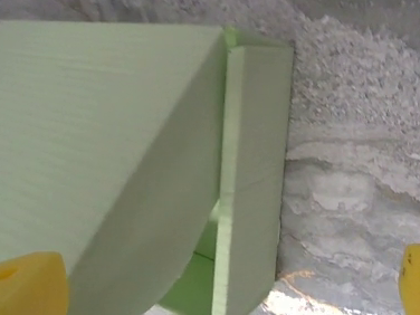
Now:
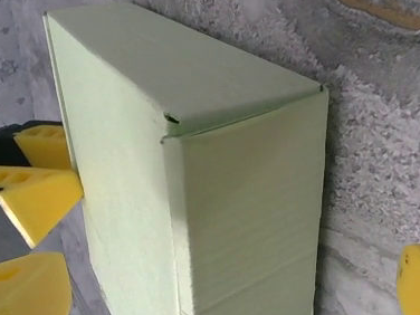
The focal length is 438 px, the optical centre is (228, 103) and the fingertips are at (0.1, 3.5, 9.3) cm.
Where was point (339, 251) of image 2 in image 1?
[317, 157]
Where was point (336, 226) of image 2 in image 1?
[316, 137]
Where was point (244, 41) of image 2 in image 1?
[232, 12]
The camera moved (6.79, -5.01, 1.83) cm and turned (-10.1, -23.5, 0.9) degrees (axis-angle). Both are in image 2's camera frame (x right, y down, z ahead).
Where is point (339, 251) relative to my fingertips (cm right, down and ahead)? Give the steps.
Match in image 1: (317, 157)
Lens distortion: small
Without the rotation = (317, 157) rotated by (10.1, 23.5, -0.9) degrees = (534, 78)
Disparity in x = 534 - 339 = 195 px
Pixels from centre = 534 - 228 = 306 px
Depth = (focal length * move right - pixels from centre * move ahead) / disparity = (438 * 6.79 - 306 * 1.83) / 195 = (2974.02 - 559.98) / 195 = 2414.04 / 195 = 12.4 cm
Right of the camera = (x - centre x) * depth / focal length = (339 - 228) * 12.4 / 438 = 3.1 cm
Down from the camera = (y - centre y) * depth / focal length = (251 - 103) * 12.4 / 438 = 4.2 cm
From the fingertips = (right, down, depth) - fingertips = (3.1, 4.2, 12.4) - (0.1, 3.5, 9.3) = (3.0, 0.7, 3.1) cm
Between the fingers? no
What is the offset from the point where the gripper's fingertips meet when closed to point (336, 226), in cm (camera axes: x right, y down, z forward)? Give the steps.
Match in image 1: (316, 137)
Lens distortion: small
Without the rotation = (316, 137) rotated by (10.1, 23.5, -0.9) degrees = (534, 54)
Disparity in x = 534 - 336 = 198 px
Pixels from centre = 534 - 228 = 306 px
Depth = (focal length * move right - pixels from centre * move ahead) / disparity = (438 * 6.79 - 306 * 1.83) / 198 = (2974.02 - 559.98) / 198 = 2414.04 / 198 = 12.2 cm
Right of the camera = (x - centre x) * depth / focal length = (336 - 228) * 12.2 / 438 = 3.0 cm
Down from the camera = (y - centre y) * depth / focal length = (226 - 103) * 12.2 / 438 = 3.4 cm
From the fingertips = (right, down, depth) - fingertips = (3.0, 3.4, 12.2) - (0.1, 3.5, 9.3) = (2.9, -0.1, 2.9) cm
Between the fingers? no
